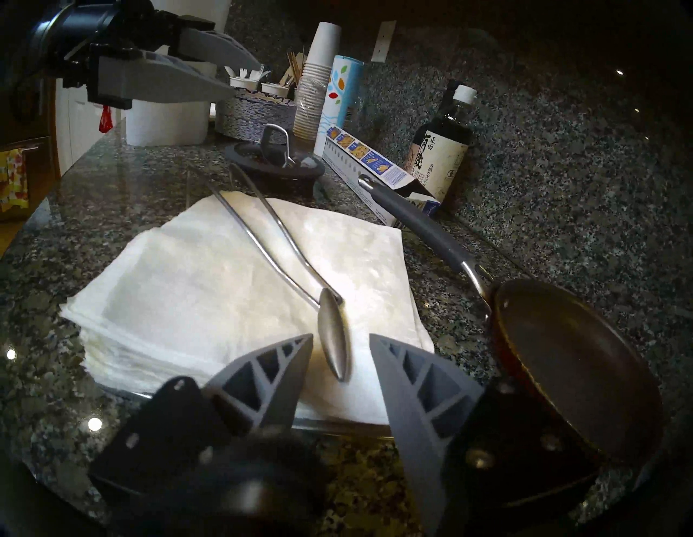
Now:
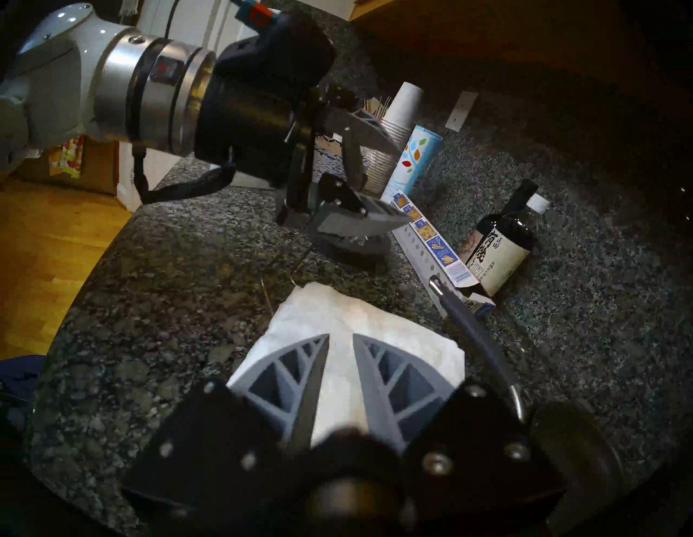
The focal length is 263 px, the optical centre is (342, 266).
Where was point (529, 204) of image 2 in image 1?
[455, 96]
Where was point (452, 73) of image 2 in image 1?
[370, 10]
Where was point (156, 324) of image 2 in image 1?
[62, 260]
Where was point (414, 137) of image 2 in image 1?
[335, 67]
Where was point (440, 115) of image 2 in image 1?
[366, 53]
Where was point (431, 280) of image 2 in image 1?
[360, 178]
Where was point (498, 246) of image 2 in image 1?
[433, 147]
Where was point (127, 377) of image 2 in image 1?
[32, 307]
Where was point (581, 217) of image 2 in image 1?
[514, 104]
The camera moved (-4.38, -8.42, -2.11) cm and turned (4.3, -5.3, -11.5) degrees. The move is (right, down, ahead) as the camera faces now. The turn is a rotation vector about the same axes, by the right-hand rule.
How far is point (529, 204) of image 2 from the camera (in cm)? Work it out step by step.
In image 1: (455, 96)
Lens distortion: too large to triangulate
Estimated depth ≈ 36.9 cm
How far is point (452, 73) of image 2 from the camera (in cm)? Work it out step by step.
In image 1: (370, 10)
Lens distortion: too large to triangulate
Estimated depth ≈ 69.8 cm
